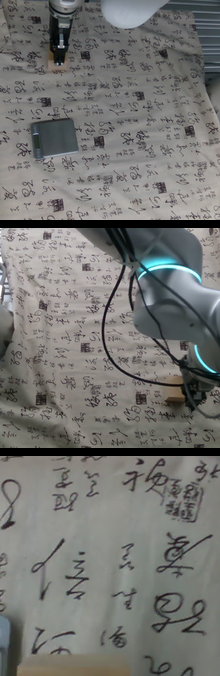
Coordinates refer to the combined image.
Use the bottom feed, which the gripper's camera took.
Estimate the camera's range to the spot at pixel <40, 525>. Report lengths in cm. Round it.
34
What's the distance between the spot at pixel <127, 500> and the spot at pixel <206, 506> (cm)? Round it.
6
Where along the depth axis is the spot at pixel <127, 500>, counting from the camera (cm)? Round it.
34
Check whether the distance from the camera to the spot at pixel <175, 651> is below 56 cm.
Yes.
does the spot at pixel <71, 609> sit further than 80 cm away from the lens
No.
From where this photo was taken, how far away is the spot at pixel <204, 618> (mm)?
348
